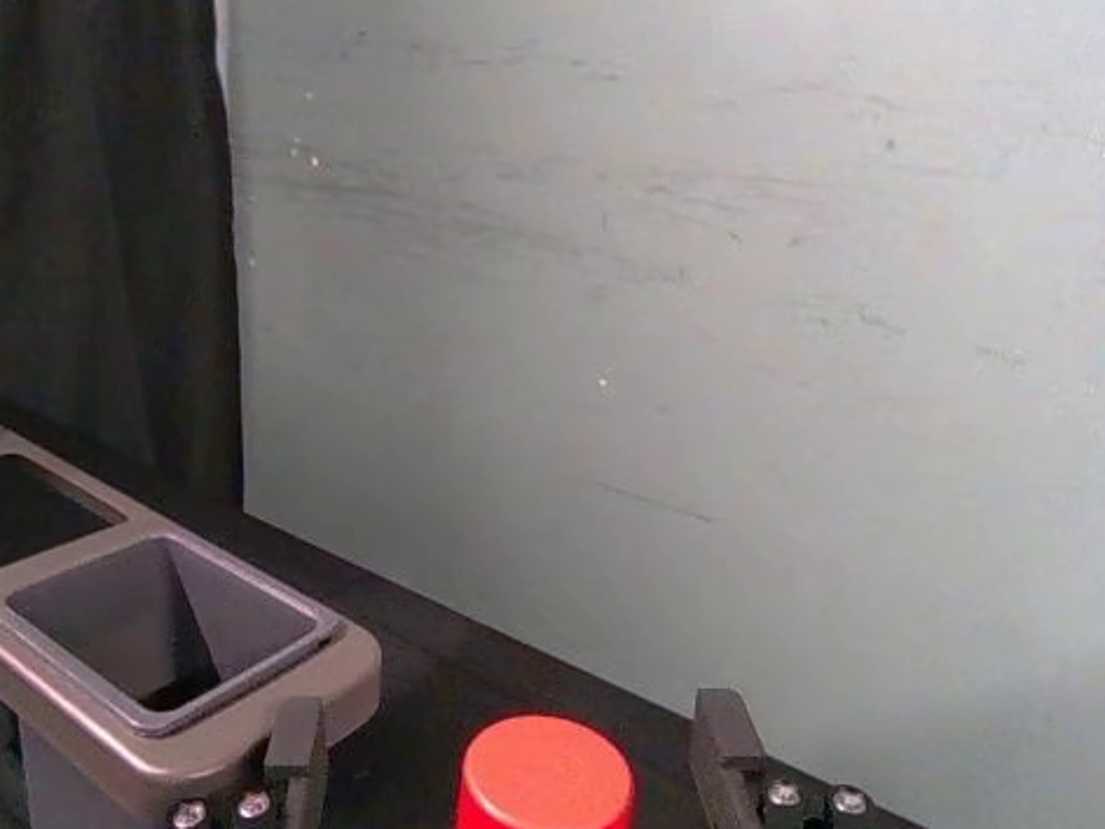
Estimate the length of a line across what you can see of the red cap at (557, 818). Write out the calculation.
Actual span: about 2.9 cm
Opposite edges: (456, 814), (634, 822)
Span in the image = sqrt((634 - 456)^2 + (822 - 814)^2) = 178 px
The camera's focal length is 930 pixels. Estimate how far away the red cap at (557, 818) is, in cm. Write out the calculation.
Distance from the camera = focal length * actual span / span in the image = 930 * 2.9 / 178 = 15.2 cm
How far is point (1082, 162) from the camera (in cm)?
54.2
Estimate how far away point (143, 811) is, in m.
0.16
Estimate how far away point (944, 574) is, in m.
0.65
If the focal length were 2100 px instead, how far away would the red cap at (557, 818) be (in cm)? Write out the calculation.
Distance from the camera = focal length * actual span / span in the image = 2100 * 2.9 / 178 = 34.2 cm
